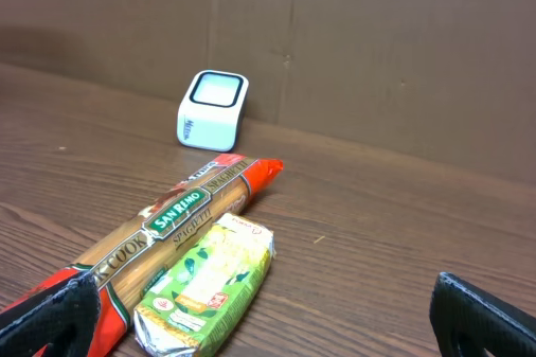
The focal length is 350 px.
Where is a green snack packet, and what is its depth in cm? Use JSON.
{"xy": [189, 310], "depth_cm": 24.3}
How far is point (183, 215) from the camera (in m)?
0.304
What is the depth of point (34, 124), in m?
0.535
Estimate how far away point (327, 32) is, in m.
0.548
